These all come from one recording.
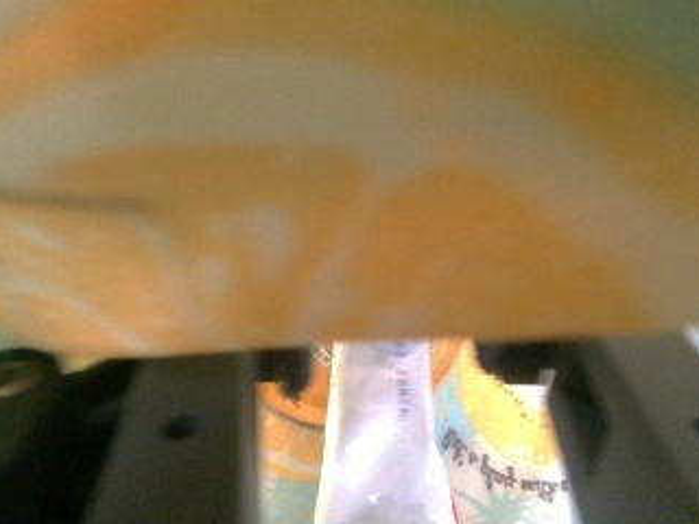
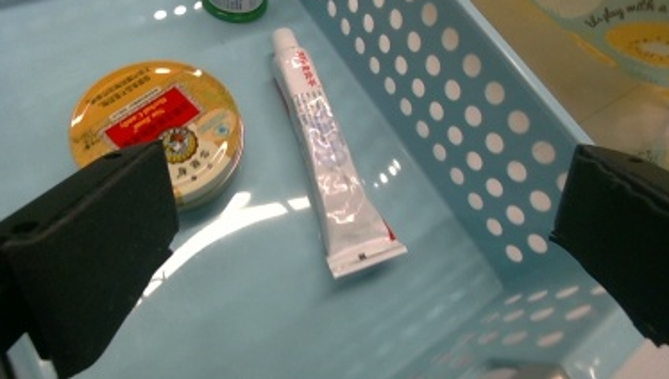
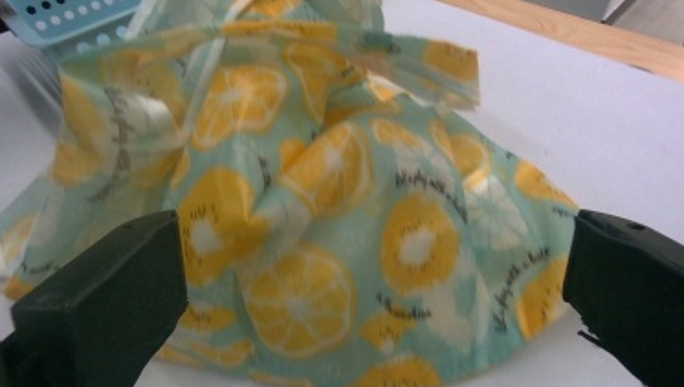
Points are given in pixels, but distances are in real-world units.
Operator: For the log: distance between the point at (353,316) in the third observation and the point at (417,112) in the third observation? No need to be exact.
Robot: Around 11 cm.
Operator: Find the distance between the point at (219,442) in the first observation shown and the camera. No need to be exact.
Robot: The camera is 5 cm from the point at (219,442) in the first observation shown.
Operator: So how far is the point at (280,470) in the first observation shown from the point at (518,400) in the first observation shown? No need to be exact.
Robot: About 7 cm.
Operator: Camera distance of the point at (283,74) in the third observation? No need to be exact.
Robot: The depth is 17 cm.
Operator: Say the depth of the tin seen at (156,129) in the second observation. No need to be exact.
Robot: That's 17 cm.
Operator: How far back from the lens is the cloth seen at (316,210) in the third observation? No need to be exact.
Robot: Roughly 15 cm.
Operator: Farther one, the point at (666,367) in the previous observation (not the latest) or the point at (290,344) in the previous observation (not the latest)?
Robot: the point at (666,367) in the previous observation (not the latest)
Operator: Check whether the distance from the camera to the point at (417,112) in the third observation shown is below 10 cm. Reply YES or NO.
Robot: NO.
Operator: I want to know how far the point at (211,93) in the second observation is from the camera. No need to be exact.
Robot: I'd estimate 18 cm.
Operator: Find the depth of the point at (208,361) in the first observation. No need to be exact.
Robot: About 7 cm from the camera.
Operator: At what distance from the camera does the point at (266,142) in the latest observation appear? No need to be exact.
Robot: Depth: 15 cm.
